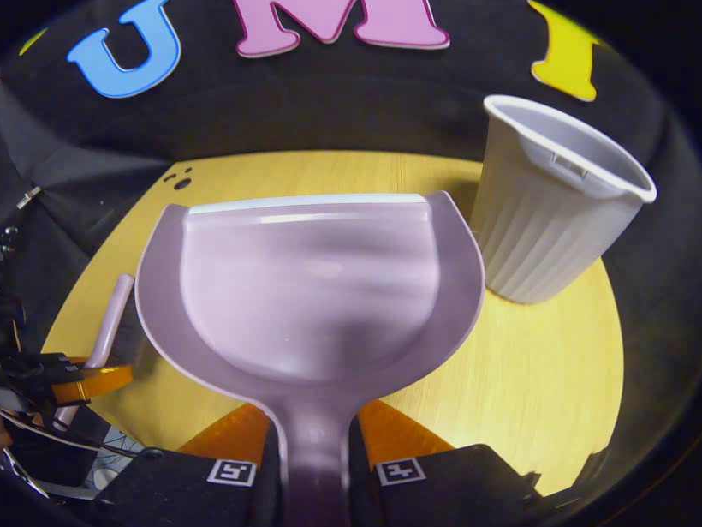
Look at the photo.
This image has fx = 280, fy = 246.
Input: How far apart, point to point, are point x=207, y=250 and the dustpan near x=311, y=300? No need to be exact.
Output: 9 cm
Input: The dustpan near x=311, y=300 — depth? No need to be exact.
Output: 19 cm.
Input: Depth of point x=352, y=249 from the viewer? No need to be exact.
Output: It's about 20 cm away.
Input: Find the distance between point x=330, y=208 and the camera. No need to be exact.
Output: Around 20 cm.
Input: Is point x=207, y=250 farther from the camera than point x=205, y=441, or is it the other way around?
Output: The farther one is point x=207, y=250.
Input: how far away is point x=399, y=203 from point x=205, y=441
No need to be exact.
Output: Straight line: 20 cm.
